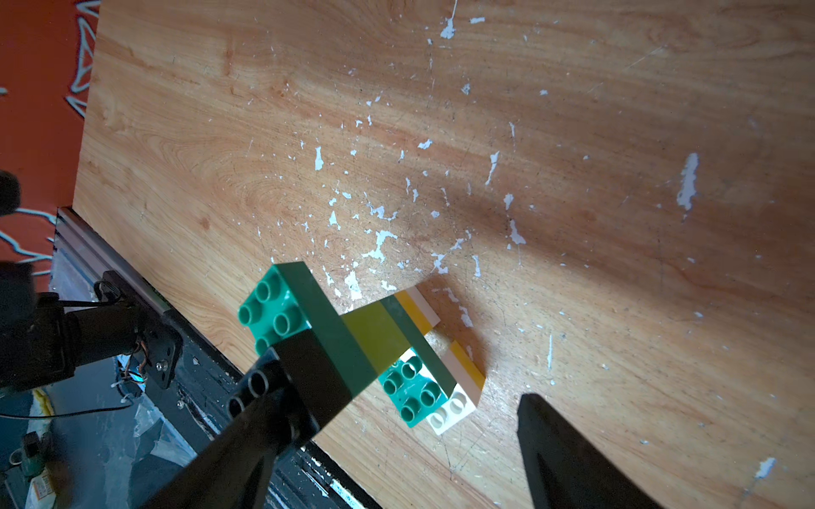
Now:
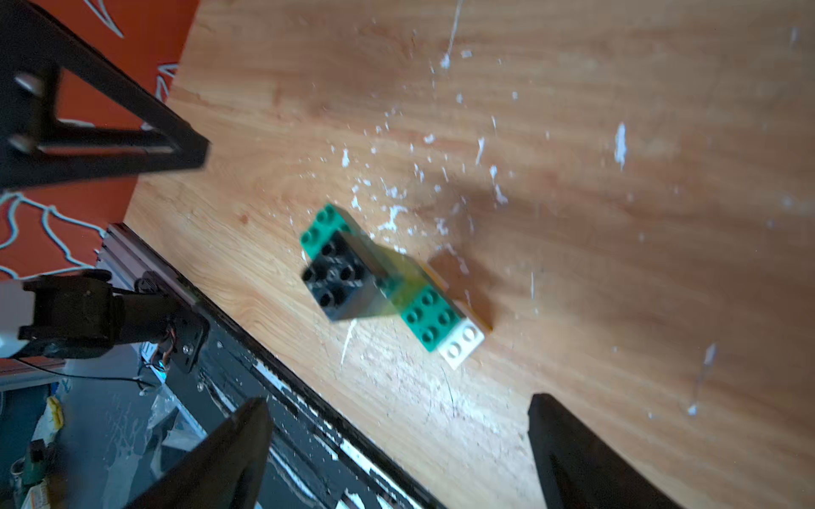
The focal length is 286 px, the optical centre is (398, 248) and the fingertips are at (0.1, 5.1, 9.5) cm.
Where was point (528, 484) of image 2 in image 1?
out of view
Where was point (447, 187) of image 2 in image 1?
[448, 214]
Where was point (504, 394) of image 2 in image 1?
[506, 467]
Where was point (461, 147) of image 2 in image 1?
[467, 161]
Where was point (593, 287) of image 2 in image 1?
[626, 366]
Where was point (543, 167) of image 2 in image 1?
[575, 202]
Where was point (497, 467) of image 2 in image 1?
out of view
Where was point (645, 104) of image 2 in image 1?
[734, 128]
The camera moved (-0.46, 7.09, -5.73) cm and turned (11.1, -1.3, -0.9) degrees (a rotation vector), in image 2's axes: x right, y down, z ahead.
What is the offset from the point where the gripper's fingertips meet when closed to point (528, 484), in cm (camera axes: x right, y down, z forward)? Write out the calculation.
Same point in image 1: out of view, so can't triangulate
Depth ≈ 20.4 cm
Right of the camera ≈ 9.3 cm
Down from the camera ≈ 15.8 cm
Offset = (right, down, depth) − fingertips = (9.3, 15.8, 20.4) − (0.1, 5.1, 9.5) = (9.2, 10.7, 10.9) cm
Between the fingers? no
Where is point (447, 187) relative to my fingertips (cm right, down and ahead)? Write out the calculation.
Same point in image 1: (448, 214)
Lens distortion: small
Corrected for the turn = (448, 214) rotated by (-11.1, 1.3, 0.9) degrees = (455, 270)
Parallax in y = 270 − 187 = 83 px
Pixels from centre = 270 − 248 = 22 px
Depth = (focal length × move down − pixels from centre × move ahead) ÷ parallax = (286 × 7.09 − 22 × (-5.73)) ÷ 83 = (2027.74 − (-126.06)) ÷ 83 = 2153.8 ÷ 83 = 25.9 cm
Right of the camera ≈ 4.4 cm
Down from the camera ≈ -5.1 cm
Offset = (right, down, depth) − fingertips = (4.4, -5.1, 25.9) − (0.1, 5.1, 9.5) = (4.3, -10.2, 16.4) cm
Between the fingers? no
